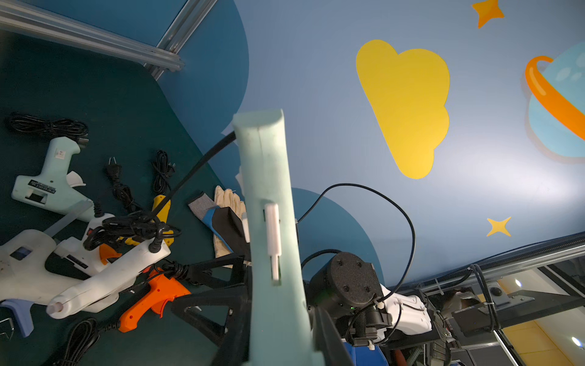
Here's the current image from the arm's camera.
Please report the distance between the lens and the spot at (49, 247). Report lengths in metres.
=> 0.275 m
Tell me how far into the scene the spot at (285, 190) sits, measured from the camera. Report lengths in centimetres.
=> 7.8 cm
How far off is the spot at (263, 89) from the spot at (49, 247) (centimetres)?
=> 53.1 cm
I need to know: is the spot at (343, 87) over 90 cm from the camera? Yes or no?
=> no
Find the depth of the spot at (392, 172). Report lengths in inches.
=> 23.1 in
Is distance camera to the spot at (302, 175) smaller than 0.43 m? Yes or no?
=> no
